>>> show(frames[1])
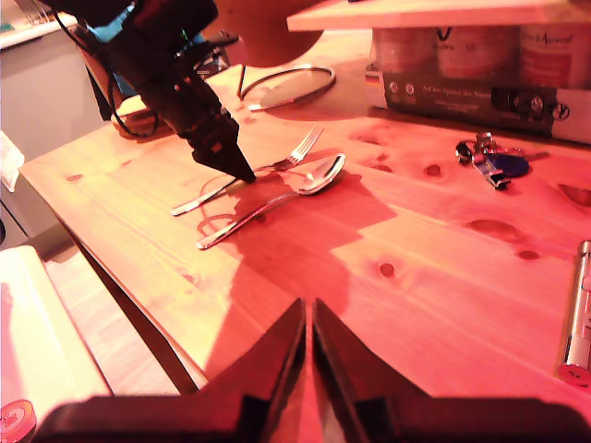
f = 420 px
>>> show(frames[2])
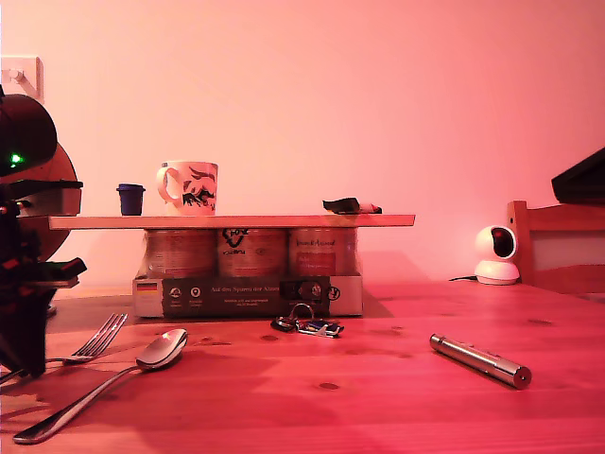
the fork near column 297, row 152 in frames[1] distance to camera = 22.0 inches
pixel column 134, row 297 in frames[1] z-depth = 15.6 inches
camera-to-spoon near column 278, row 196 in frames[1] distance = 18.9 inches
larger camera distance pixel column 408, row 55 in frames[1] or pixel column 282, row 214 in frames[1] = pixel column 408, row 55 in frames[1]
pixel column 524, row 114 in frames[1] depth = 17.9 inches
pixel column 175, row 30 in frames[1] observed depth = 15.9 inches
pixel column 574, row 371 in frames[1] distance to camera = 9.2 inches
